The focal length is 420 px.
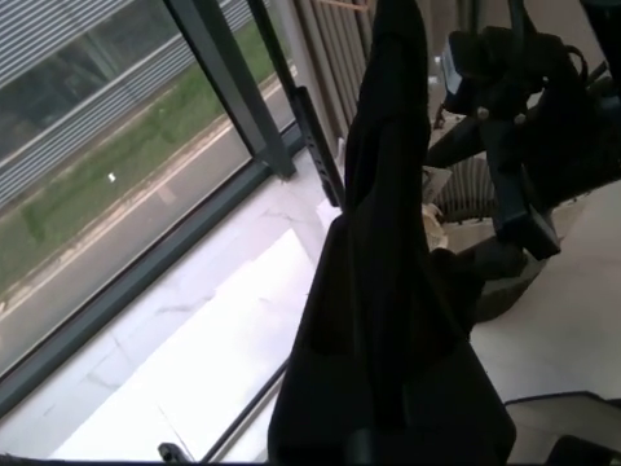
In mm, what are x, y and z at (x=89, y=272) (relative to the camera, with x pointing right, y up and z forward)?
(-717, -129, 1383)

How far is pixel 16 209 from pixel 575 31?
71.45 inches

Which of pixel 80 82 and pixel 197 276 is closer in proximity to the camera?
pixel 80 82

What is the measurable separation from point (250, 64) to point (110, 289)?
0.877 meters

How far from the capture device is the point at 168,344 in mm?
1282

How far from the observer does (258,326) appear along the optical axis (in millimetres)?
1253

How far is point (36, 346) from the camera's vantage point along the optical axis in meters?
1.354

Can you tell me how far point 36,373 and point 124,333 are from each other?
28.4cm

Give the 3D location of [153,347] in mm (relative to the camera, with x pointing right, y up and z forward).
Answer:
(-479, -350, 1290)

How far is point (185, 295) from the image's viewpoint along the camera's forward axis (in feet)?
4.482

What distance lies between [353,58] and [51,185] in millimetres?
980

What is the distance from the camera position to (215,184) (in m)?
1.552

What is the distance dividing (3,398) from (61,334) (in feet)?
0.752

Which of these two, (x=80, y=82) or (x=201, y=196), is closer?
(x=80, y=82)

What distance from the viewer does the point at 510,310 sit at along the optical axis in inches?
44.07

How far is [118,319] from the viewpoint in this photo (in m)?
1.377

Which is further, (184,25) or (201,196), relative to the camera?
(201,196)

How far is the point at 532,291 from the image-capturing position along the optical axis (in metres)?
1.133

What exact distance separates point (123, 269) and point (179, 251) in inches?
7.64

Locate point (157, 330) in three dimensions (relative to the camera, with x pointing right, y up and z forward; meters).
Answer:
(-0.477, -0.305, 1.319)

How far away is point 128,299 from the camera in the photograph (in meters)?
1.405
